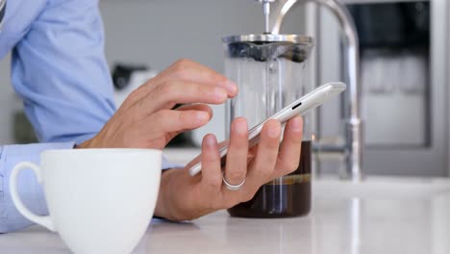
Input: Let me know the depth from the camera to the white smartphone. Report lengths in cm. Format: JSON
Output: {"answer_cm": 91.9}
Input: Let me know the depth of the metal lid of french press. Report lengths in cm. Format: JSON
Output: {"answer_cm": 108.1}
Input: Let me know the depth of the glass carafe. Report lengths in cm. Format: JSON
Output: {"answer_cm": 109.3}
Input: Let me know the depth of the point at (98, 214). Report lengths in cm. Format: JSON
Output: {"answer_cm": 83.2}
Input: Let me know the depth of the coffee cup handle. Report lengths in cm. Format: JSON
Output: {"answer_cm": 86.5}
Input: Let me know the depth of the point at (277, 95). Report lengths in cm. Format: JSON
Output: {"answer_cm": 109.6}
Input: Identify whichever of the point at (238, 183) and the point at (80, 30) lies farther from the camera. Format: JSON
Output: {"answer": "point at (80, 30)"}
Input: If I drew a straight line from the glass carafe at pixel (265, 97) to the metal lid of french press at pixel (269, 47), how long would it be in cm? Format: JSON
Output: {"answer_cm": 5.0}
